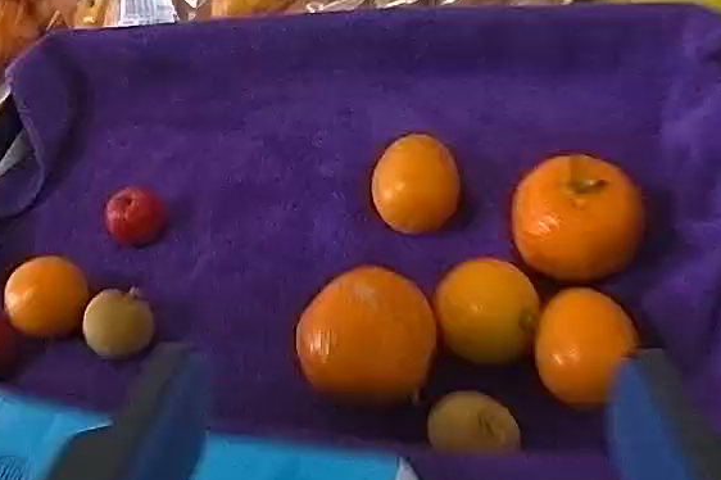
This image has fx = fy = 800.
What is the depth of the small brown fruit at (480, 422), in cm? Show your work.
Real size ≈ 2.6 cm
Opposite edges: (426, 422), (516, 422)
Size in the image = 516 - 426 = 90 px
Depth = focal length · real size / size in the image = 800 · 2.6 / 90 = 23.1 cm
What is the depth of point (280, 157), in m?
0.341
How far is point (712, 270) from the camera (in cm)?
22.9
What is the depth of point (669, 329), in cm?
23.5
